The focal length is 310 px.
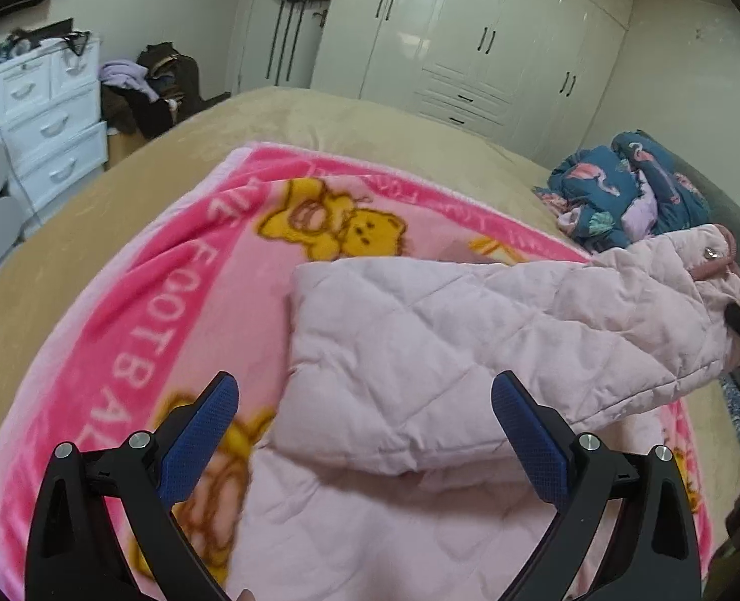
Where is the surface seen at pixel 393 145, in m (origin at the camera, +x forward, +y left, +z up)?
(0.872, -0.074, 0.475)

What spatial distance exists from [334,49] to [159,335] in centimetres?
244.7

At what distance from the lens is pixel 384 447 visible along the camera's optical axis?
0.639 feet

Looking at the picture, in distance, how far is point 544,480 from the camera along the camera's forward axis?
66 mm

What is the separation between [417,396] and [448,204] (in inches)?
19.25

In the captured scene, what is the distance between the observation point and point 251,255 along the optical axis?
362mm

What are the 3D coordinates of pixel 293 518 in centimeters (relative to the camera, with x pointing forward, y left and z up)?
(16.7, 5.0, -14.7)

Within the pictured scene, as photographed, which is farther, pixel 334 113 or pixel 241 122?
pixel 334 113

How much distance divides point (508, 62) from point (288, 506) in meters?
2.790

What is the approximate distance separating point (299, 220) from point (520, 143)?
261.2 cm

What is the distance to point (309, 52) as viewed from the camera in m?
2.200

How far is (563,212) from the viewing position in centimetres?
87.7

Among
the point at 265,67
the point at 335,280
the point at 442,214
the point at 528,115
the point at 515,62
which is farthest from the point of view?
the point at 265,67

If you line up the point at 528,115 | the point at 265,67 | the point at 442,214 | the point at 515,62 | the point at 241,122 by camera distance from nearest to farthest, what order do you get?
1. the point at 442,214
2. the point at 241,122
3. the point at 515,62
4. the point at 528,115
5. the point at 265,67

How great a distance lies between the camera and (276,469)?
19.0 cm

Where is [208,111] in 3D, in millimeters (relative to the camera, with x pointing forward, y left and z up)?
(761, 514, 599)

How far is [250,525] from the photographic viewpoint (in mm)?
155

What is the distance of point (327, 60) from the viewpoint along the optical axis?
1.841 meters

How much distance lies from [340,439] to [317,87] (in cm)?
255.4

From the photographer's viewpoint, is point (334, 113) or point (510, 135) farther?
point (510, 135)

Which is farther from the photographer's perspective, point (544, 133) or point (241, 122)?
point (544, 133)

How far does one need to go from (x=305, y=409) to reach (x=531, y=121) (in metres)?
2.837

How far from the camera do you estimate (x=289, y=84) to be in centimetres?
244.5
